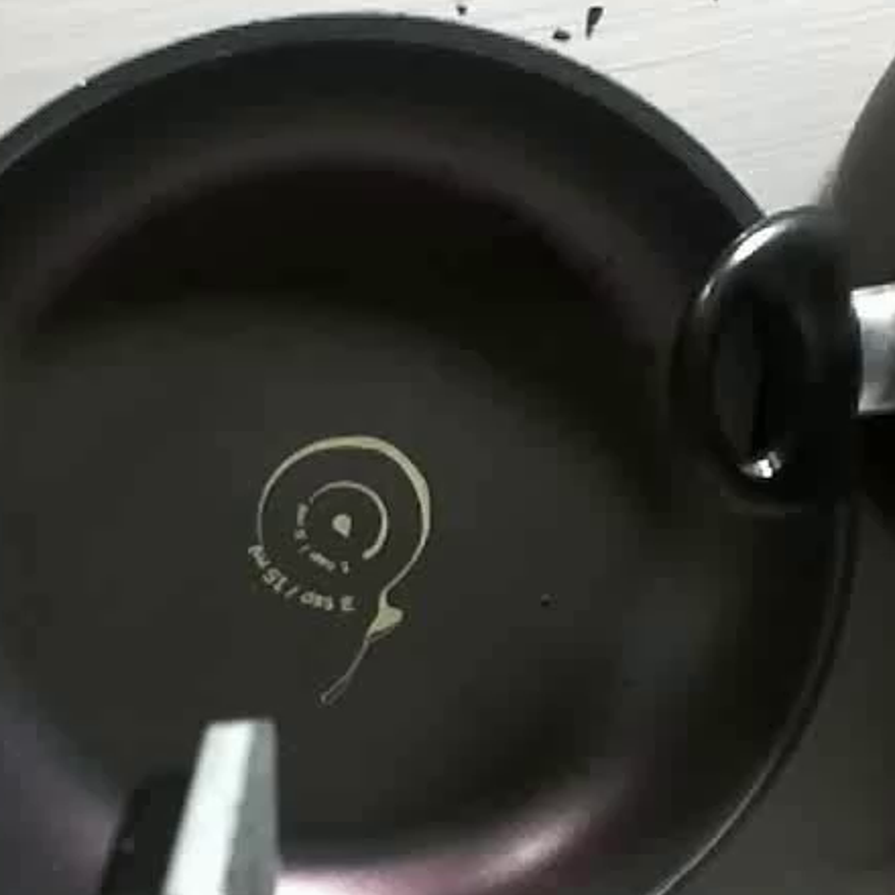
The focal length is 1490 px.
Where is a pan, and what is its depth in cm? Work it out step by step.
Location: (255, 470)
Opposite edges: (283, 792), (413, 22)
Apparent size = √((413 - 283)² + (792 - 22)²) = 781 px
Real size ≈ 24.9 cm
Distance = focal length · real size / apparent size = 1490 · 24.9 / 781 = 47.5 cm
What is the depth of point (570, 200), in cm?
44.3
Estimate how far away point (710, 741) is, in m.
0.485
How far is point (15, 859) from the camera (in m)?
0.468
